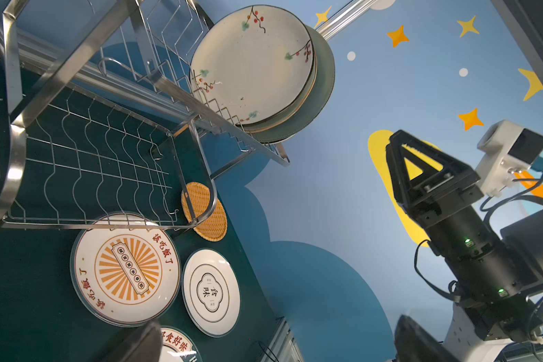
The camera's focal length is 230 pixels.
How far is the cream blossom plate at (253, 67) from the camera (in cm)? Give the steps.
True size ≈ 17.9 cm
Edge pixels: (209, 30), (299, 95)
Size in the image = √((299 − 209)² + (95 − 30)²) = 111 px
Depth = focal length × true size ÷ size in the image = 230 × 17.9 ÷ 111 = 37.1 cm
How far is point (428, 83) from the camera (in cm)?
66.0
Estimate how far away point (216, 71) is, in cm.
36.0
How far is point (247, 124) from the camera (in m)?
0.338
